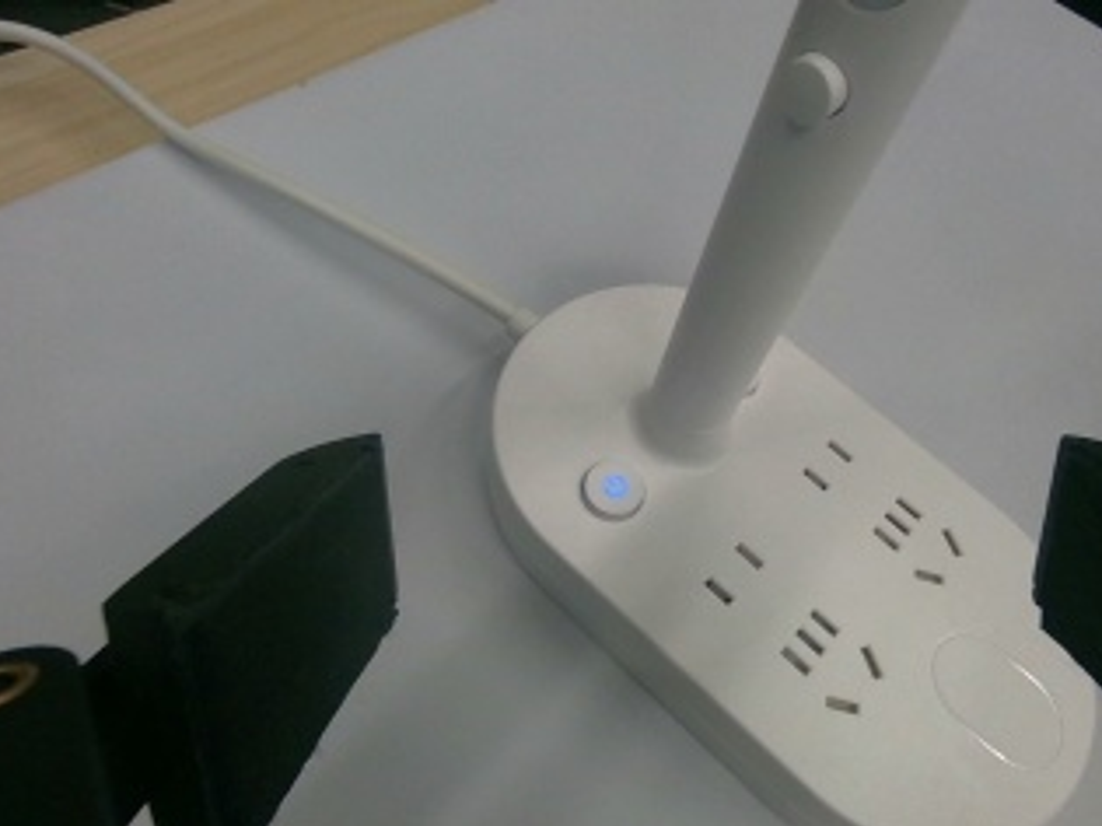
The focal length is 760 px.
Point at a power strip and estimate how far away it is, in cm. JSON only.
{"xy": [795, 579], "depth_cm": 19.0}
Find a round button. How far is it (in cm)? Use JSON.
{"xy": [610, 481], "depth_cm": 19.0}
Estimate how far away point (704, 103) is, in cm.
33.0
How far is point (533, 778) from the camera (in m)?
0.18
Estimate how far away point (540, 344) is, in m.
0.21
